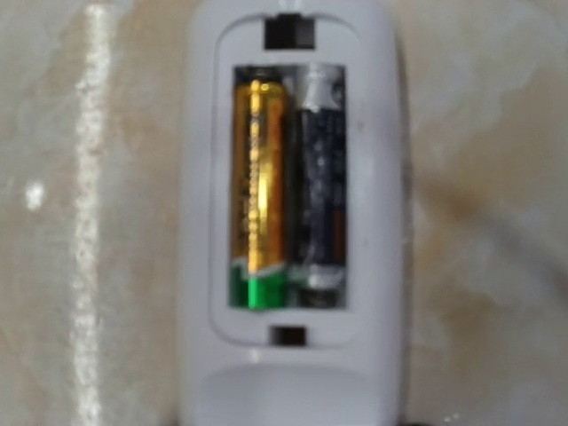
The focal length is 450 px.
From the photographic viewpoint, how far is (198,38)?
0.092m

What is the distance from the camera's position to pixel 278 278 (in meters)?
0.081

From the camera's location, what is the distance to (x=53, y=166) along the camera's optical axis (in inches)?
4.03

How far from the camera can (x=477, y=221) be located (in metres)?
0.104

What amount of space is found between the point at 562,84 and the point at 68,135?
12.8 cm

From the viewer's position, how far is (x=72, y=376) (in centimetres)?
9.9

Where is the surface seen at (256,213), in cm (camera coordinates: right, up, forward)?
(-0.4, 0.0, 8.2)

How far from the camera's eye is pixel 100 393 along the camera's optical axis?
0.099 metres

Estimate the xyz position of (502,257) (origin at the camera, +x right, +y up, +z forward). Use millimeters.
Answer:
(55, -11, 104)

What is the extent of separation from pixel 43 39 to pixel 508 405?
0.150m

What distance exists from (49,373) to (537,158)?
0.133 meters

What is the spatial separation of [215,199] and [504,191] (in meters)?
0.071

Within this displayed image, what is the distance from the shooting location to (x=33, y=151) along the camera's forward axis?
10.2 centimetres

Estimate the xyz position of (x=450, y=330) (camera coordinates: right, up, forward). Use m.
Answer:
(0.041, -0.028, 0.102)

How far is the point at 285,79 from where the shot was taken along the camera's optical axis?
0.288 ft

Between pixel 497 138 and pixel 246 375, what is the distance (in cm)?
8.2

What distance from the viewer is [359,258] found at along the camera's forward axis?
0.084 m

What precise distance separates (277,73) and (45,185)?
62 millimetres
